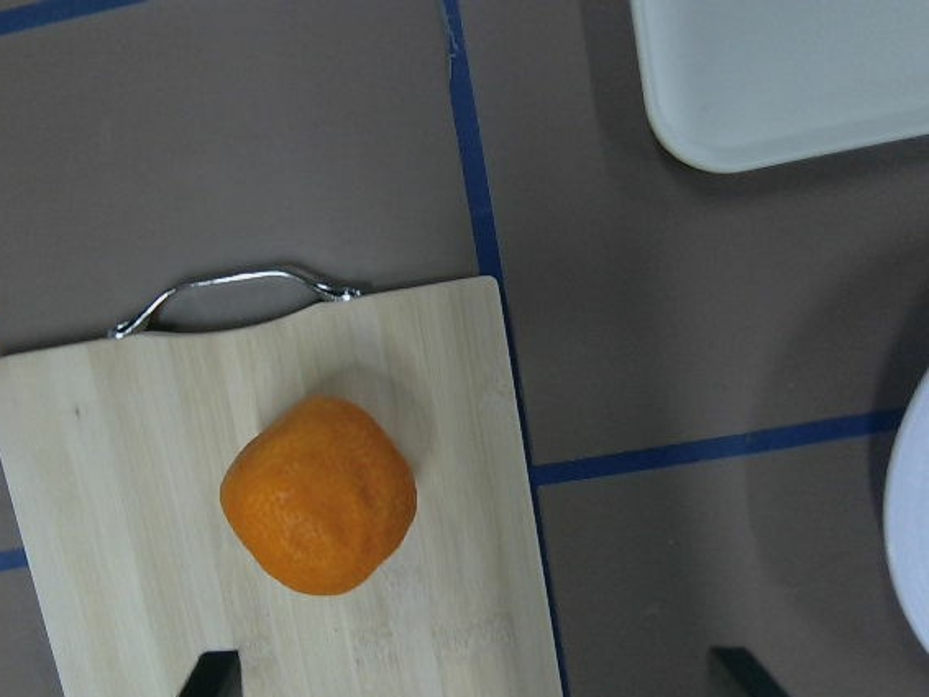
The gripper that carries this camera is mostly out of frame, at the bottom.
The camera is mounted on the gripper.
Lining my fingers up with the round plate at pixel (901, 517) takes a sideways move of 186 millimeters to the right.
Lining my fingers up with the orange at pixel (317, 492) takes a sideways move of 46 millimeters to the left.
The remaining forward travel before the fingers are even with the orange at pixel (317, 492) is 115 millimeters.
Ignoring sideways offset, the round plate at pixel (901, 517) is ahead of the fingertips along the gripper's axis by 149 millimeters.
